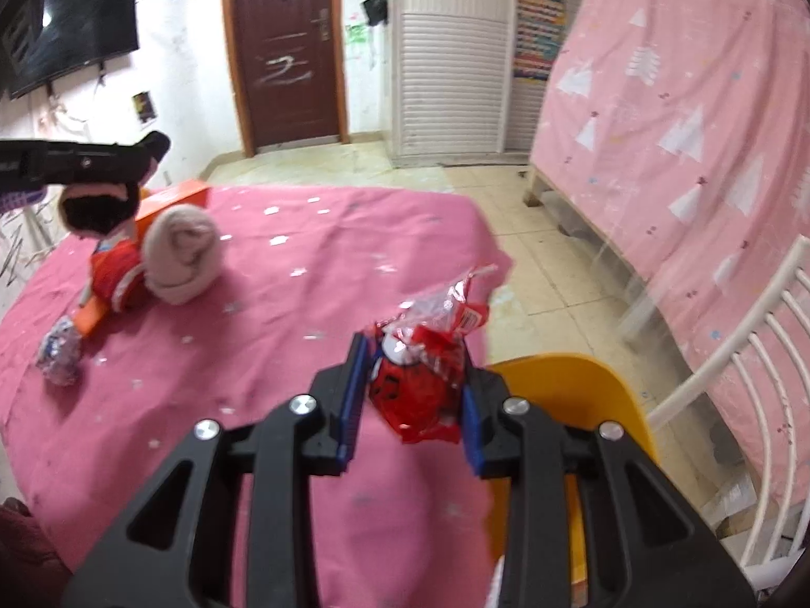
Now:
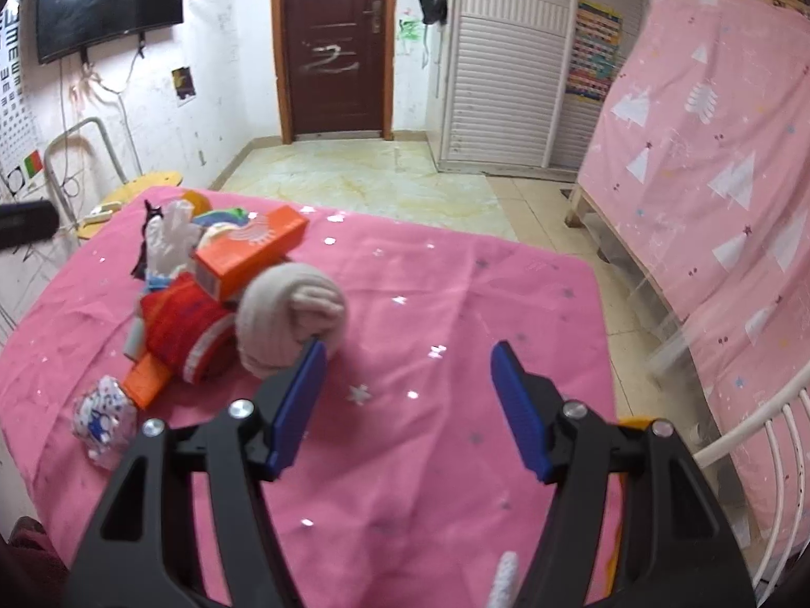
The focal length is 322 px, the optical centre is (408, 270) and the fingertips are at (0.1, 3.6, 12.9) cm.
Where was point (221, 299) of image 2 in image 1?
[138, 242]
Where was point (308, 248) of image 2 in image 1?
[219, 213]
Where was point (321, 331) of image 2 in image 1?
[197, 251]
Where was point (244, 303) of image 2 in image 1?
[146, 239]
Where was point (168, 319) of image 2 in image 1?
[106, 267]
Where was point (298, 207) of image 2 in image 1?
[218, 187]
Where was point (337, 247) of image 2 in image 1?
[242, 211]
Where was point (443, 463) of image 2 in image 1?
[282, 357]
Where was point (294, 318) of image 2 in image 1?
[174, 241]
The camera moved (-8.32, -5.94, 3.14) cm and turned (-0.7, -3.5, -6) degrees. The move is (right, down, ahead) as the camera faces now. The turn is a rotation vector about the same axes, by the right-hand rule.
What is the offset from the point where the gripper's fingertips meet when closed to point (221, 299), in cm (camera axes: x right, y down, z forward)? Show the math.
In image 1: (138, 242)
Lens distortion: too large to triangulate
Depth by eye ≈ 15.7 cm
Right of the camera ≈ -10.4 cm
Down from the camera ≈ 1.6 cm
Offset = (right, down, depth) - fingertips = (-10.4, 1.6, 15.7) - (0.1, 3.6, 12.9) = (-10.5, -2.0, 2.8) cm
Would the fingertips close on that exact spot? no
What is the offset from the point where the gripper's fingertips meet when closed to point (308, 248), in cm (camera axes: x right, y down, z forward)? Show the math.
In image 1: (219, 213)
Lens distortion: too large to triangulate
Depth by eye ≈ 26.3 cm
Right of the camera ≈ -8.5 cm
Down from the camera ≈ -1.9 cm
Offset = (right, down, depth) - fingertips = (-8.5, -1.9, 26.3) - (0.1, 3.6, 12.9) = (-8.6, -5.5, 13.4) cm
Would the fingertips close on that exact spot? no
